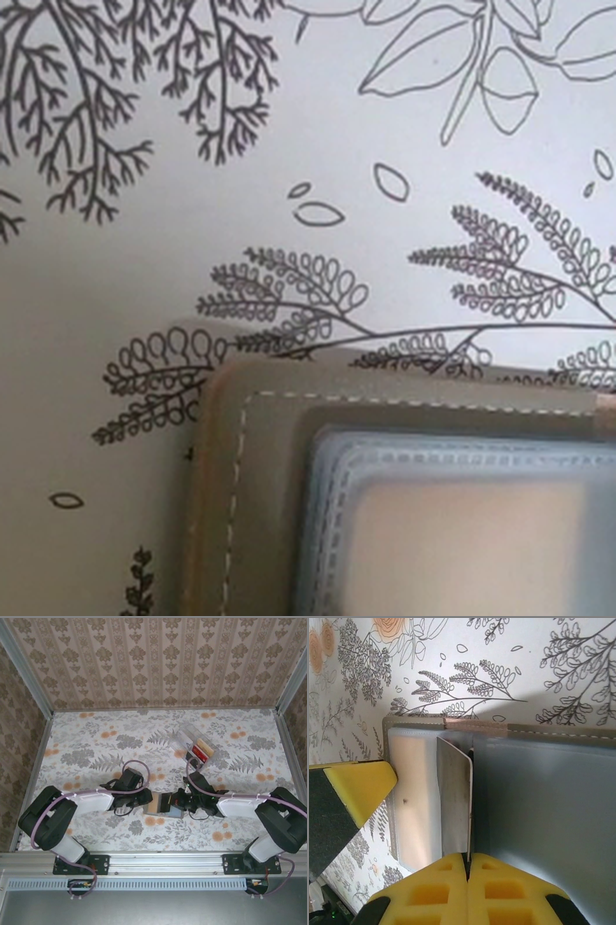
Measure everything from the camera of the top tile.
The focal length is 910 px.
ok so the grey-taupe folding card holder at x=470, y=568 and the point at x=3, y=420, which one is further away from the camera in this shot The grey-taupe folding card holder at x=470, y=568
How far would I have to move to get from the point at x=197, y=220 to the grey-taupe folding card holder at x=470, y=568 in a straight line, in mm? Roughly is fine. Spell it out. Fifty-one millimetres
Camera distance of the point at x=24, y=204, in mm? Roughly is fine. Spell it out. Eighty-one millimetres
Roughly how far is the point at x=3, y=420 from the point at x=238, y=575 in the actual scene, in mm? Roughly is fine. Spell it out. Twenty-seven millimetres
how far away is the point at x=228, y=552 from the camera in this shot
(Unit: mm) Roughly is fine. Spell it out. Eighty-seven millimetres
Distance from the point at x=106, y=568 to the point at x=24, y=204, in mm? Roughly is fine. Spell it out. Thirty-six millimetres
How far apart, point to point, are the point at x=228, y=552 and the point at x=181, y=124, in mm? Roughly is fine. Spell it out. Forty-two millimetres
What is the depth value of the point at x=197, y=220, in mm? Roughly is fine. Spell it out. Ninety-one millimetres
